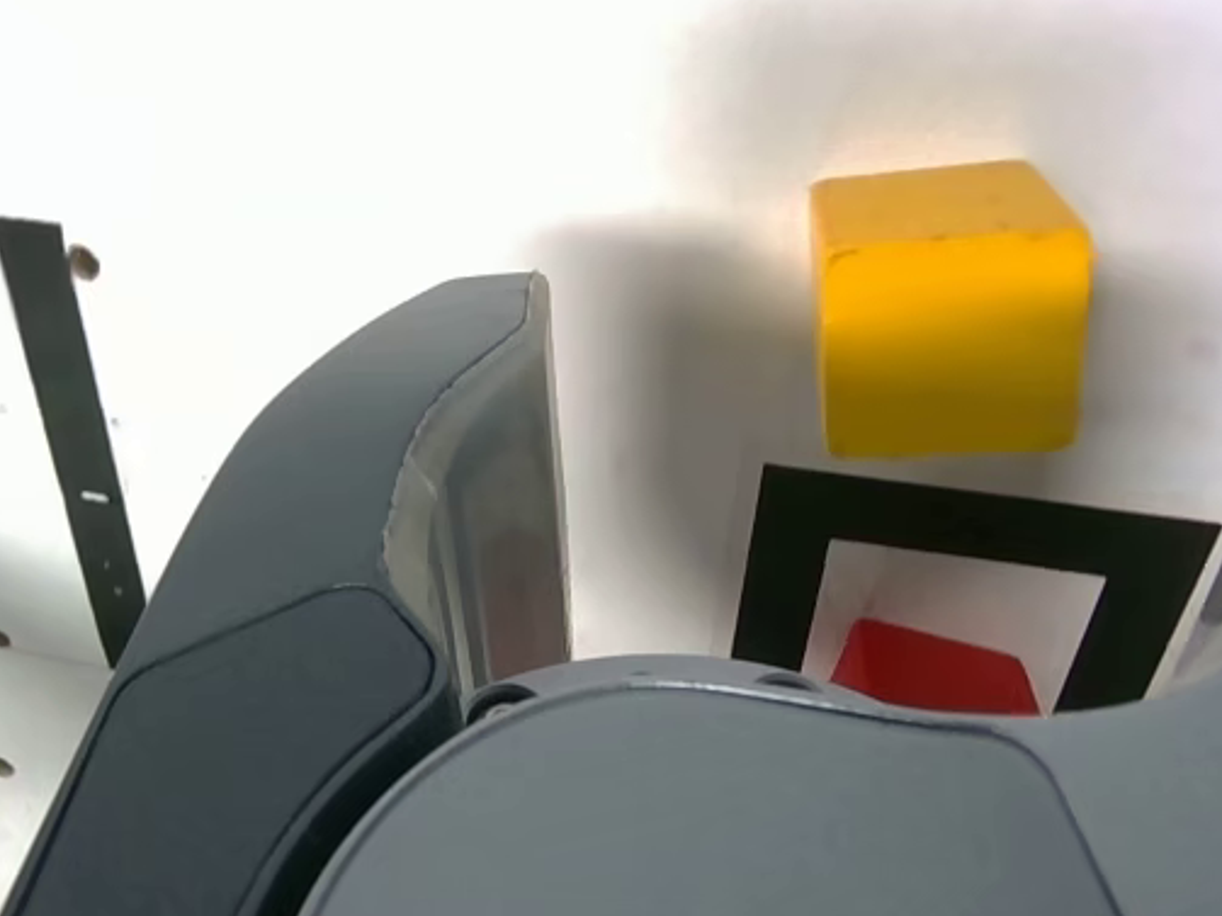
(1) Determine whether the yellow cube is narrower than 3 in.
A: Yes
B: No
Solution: A
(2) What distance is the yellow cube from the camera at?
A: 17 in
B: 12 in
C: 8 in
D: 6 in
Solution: D
